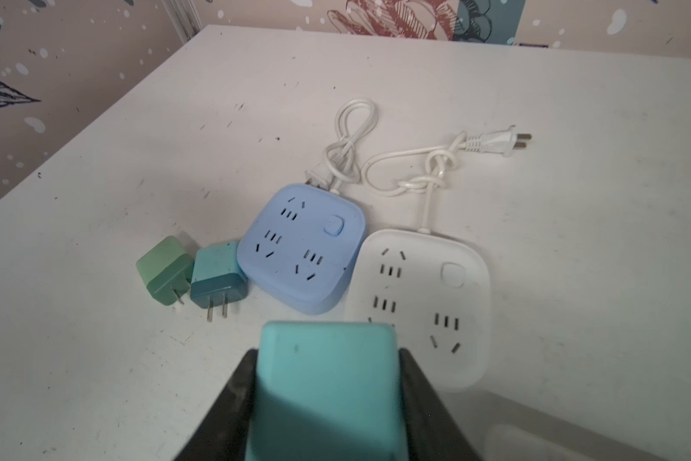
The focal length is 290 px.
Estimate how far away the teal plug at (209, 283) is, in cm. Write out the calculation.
Real size: about 4.5 cm
Edge pixels: (190, 288), (244, 275)
Apparent size = sqrt((244 - 190)^2 + (288 - 275)^2) = 56 px
Depth = focal length * real size / apparent size = 290 * 4.5 / 56 = 23.3 cm
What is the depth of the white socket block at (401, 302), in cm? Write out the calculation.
Real size: about 9.9 cm
Edge pixels: (348, 288), (491, 327)
Apparent size = sqrt((491 - 348)^2 + (327 - 288)^2) = 148 px
Depth = focal length * real size / apparent size = 290 * 9.9 / 148 = 19.4 cm
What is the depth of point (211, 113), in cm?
43.2
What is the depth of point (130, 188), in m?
0.364
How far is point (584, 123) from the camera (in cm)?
32.1
